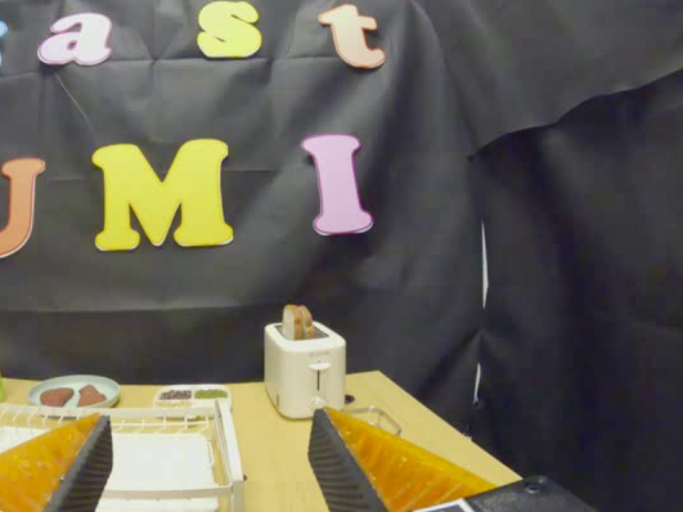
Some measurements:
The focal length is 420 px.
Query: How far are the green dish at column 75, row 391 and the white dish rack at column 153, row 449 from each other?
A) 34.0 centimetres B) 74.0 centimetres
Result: A
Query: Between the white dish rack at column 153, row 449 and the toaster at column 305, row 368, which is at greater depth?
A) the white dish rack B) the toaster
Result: B
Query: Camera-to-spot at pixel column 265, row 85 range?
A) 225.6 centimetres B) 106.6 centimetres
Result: B
